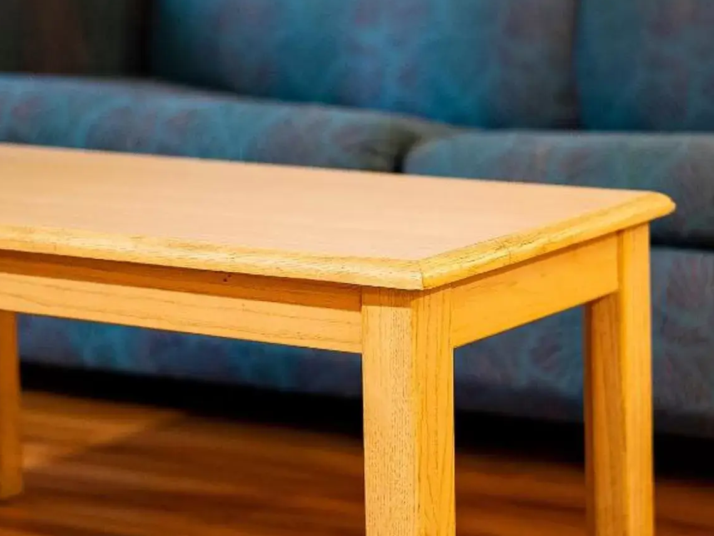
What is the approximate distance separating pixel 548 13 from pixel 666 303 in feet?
2.50

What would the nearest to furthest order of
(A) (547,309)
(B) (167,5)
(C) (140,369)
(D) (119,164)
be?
(A) (547,309)
(D) (119,164)
(C) (140,369)
(B) (167,5)

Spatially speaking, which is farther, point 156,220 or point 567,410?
point 567,410

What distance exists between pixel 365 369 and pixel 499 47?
1.43 m

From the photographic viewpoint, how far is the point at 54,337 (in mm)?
3098

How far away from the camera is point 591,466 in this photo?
2169mm

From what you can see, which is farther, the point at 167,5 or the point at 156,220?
the point at 167,5

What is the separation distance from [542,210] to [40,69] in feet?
5.05

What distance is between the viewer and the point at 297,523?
8.34 ft

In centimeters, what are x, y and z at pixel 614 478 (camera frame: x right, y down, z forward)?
(26, 21, 215)

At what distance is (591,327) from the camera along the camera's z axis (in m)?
2.14

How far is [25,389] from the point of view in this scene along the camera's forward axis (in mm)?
3249

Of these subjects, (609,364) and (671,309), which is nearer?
(609,364)

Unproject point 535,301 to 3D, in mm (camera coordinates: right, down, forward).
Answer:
(168, 31, 2008)

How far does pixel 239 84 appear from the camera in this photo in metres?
3.51

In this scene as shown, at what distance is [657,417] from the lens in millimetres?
2631

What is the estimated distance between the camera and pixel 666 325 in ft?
8.52

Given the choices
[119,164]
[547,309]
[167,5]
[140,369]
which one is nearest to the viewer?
[547,309]

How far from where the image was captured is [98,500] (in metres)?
2.66

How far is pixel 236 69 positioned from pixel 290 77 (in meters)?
0.11

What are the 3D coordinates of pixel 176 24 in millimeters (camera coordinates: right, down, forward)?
(-300, -407, 3587)

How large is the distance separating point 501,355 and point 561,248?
2.41 feet

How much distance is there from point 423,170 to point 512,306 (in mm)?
821
